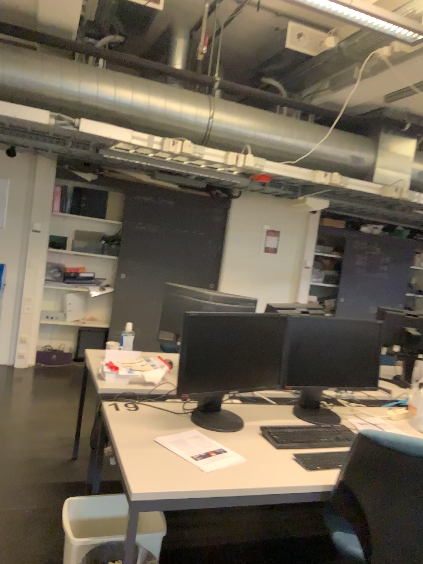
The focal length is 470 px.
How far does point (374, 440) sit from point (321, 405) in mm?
1067

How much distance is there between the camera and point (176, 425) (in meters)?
2.00

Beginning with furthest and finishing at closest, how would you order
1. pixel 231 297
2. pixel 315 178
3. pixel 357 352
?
1. pixel 315 178
2. pixel 231 297
3. pixel 357 352

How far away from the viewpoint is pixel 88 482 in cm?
233

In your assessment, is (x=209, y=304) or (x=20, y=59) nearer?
(x=209, y=304)

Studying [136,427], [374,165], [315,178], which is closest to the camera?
[136,427]

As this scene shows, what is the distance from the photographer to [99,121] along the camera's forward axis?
3.20 m

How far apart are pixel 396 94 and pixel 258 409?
103 inches

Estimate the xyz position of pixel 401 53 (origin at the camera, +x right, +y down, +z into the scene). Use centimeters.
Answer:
(121, -146, 304)

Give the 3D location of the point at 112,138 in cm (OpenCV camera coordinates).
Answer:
(-67, -95, 318)

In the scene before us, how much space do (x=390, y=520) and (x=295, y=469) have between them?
1.23 feet

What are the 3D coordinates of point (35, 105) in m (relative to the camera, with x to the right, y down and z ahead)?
(-1.18, -1.16, 3.16)

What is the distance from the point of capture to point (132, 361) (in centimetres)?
274

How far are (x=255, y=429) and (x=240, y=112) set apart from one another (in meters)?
2.53

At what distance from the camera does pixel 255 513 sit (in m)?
2.71

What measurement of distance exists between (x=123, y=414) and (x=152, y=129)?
2.10 metres

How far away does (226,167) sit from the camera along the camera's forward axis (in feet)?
12.3

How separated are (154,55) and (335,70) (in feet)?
5.34

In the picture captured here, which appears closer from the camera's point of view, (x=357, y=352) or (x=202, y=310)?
(x=202, y=310)

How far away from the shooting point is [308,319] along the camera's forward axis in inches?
90.3

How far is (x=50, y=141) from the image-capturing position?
11.4ft

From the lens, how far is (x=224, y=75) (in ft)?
14.5

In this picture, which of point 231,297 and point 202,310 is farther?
point 231,297
